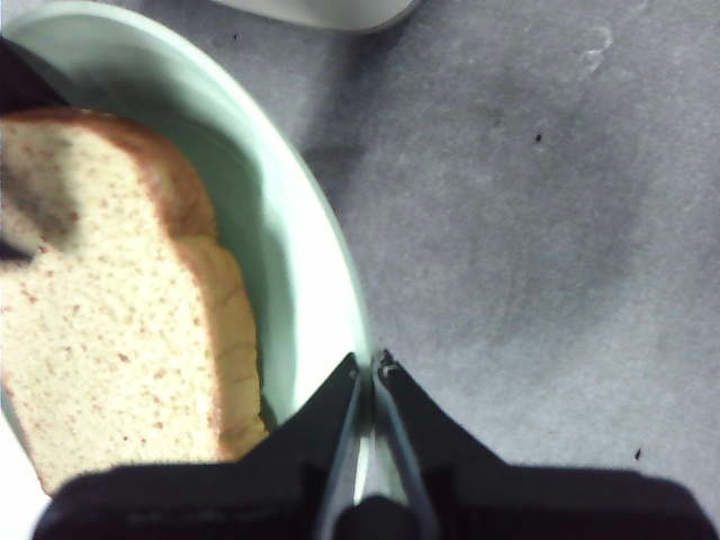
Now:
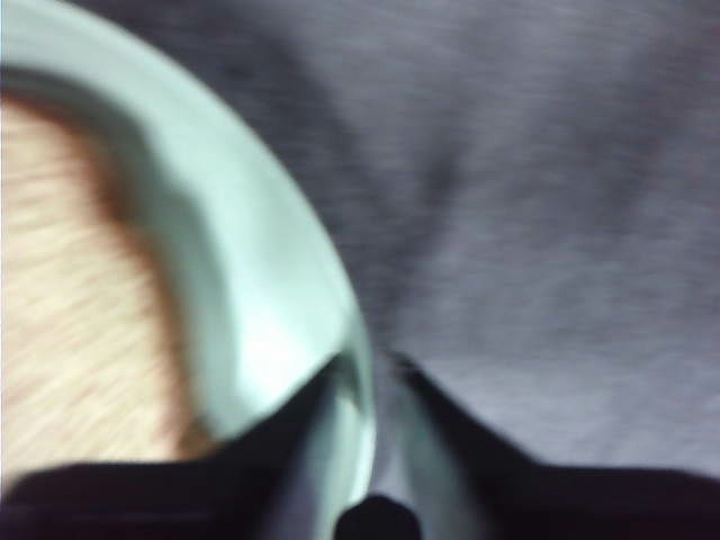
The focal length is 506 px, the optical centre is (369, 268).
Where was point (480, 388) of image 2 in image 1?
[663, 316]
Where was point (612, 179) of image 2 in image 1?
out of view
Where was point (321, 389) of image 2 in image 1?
on the gripper
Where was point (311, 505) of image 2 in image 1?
on the gripper
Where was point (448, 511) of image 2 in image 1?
on the gripper
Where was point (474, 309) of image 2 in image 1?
[665, 268]
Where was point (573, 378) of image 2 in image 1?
out of view
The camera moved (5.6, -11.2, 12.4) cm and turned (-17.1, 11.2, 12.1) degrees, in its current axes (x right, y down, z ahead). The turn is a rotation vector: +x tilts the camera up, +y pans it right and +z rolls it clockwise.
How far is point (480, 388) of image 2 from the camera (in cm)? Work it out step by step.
Same point in image 1: (663, 316)
Lens distortion: small
Corrected for the turn = (663, 316) rotated by (17.1, -11.2, -12.1) degrees = (538, 117)
Shift in y = 117 - 388 = -271 px
Pixels from centre = 117 - 268 = -151 px
Depth = (focal length · move down - pixels from centre · move ahead) / shift = (506 · (-11.2) - (-151) · 12.4) / (-271) = (-5667.2 - (-1872.4)) / (-271) = -3794.8 / (-271) = 14.0 cm
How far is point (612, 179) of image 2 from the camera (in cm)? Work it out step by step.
Same point in image 1: out of view, so can't triangulate
Estimated depth ≈ 11.9 cm
